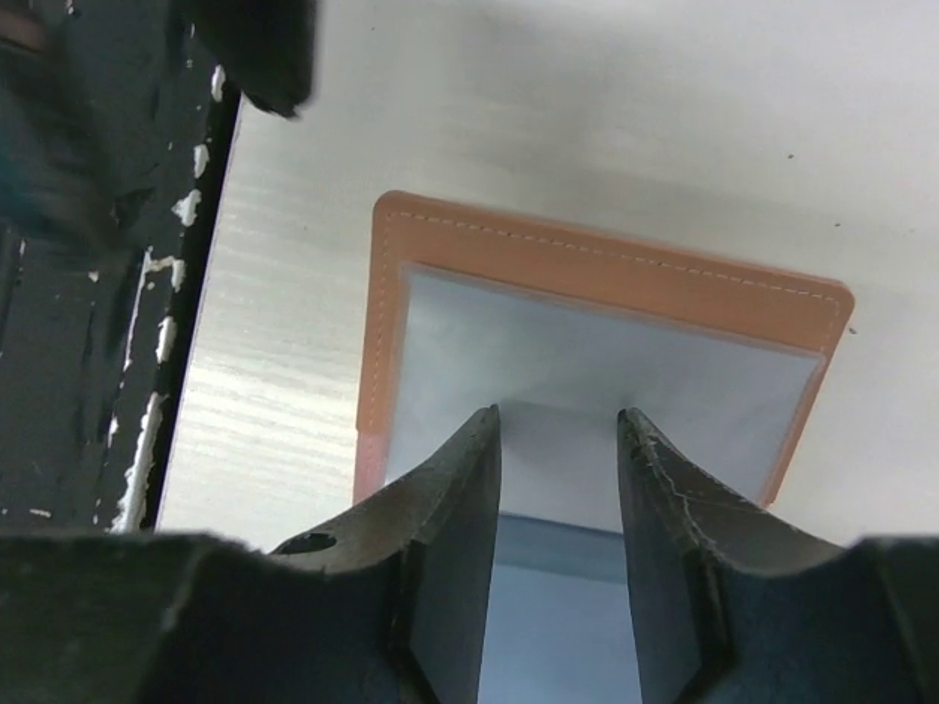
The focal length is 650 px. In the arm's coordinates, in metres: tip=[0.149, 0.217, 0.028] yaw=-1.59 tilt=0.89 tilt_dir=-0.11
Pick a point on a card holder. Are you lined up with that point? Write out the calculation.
Card holder: pixel (565, 322)
Spot straight below the gripper: (552, 413)
Offset right in the picture ≈ 0.003 m
Offset up in the picture ≈ 0.023 m
Picture right, in the arm's axes = (cos(yaw), sin(yaw)) = (cos(-1.59), sin(-1.59)) = (-0.019, -1.000)
Picture up, in the arm's axes = (-sin(yaw), cos(yaw)) = (1.000, -0.019)
Move = offset right * picture right + offset up * picture up = 0.003 * (-0.019, -1.000) + 0.023 * (1.000, -0.019) = (0.023, -0.003) m
Target = tip + move = (0.149, 0.217) + (0.023, -0.003) = (0.172, 0.214) m
Distance to move = sqrt(0.023^2 + (-0.003)^2) = 0.023 m
Lined up (within 0.02 m)? 0.023 >= 0.02, so no
